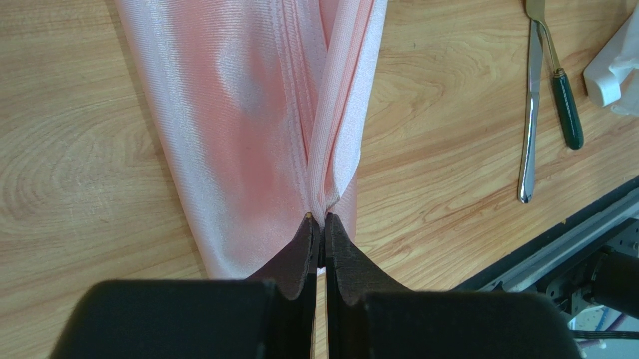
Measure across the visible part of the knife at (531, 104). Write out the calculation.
Physical span ≈ 15.2 cm
Edges: (525, 203), (537, 25)
Span in the image = √((537 − 525)² + (203 − 25)²) = 178 px
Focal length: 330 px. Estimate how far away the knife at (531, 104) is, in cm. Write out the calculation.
Depth = focal length × physical span / span in the image = 330 × 15.2 / 178 = 28.2 cm
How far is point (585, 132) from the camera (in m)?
0.330
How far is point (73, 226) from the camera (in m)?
0.145
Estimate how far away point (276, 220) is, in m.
0.186
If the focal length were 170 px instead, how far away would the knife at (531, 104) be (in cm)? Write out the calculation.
Depth = focal length × physical span / span in the image = 170 × 15.2 / 178 = 14.5 cm
